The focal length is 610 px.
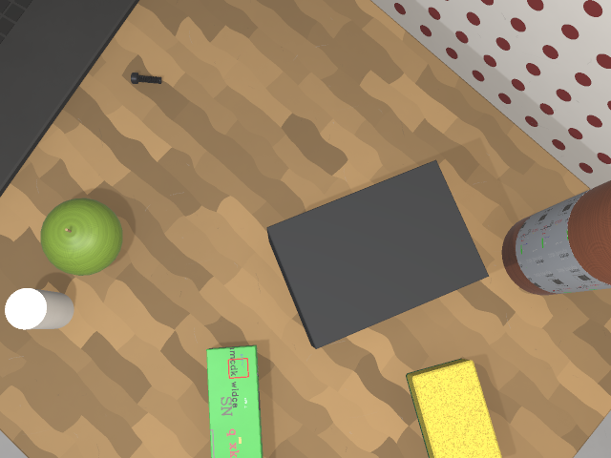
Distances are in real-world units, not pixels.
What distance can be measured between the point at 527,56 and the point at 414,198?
0.290 m

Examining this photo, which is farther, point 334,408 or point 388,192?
point 334,408

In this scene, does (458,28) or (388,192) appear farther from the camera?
(458,28)

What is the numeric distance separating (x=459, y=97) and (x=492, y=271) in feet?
0.654

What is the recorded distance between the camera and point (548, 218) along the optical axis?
558 mm

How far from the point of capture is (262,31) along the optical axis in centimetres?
69.2

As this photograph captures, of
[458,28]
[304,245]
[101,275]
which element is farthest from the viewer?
[458,28]

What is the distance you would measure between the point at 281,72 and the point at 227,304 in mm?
266

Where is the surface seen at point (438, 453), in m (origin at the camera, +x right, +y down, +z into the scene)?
(0.130, 0.220, 0.593)

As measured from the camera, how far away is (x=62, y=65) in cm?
66.5

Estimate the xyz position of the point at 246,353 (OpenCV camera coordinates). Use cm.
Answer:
(-5.8, 12.3, 60.1)

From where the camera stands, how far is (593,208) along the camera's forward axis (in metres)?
0.472

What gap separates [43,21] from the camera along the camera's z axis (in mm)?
672

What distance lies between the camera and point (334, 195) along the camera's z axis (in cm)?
66.6

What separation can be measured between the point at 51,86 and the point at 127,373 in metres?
0.321

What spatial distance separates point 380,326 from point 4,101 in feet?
1.549

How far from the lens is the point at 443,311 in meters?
0.650

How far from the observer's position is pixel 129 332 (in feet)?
2.083

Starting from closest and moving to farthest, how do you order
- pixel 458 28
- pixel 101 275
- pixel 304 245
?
pixel 304 245 → pixel 101 275 → pixel 458 28

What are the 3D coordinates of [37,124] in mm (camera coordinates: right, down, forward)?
(-288, -113, 654)

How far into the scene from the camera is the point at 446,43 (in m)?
0.829

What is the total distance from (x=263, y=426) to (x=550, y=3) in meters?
0.530
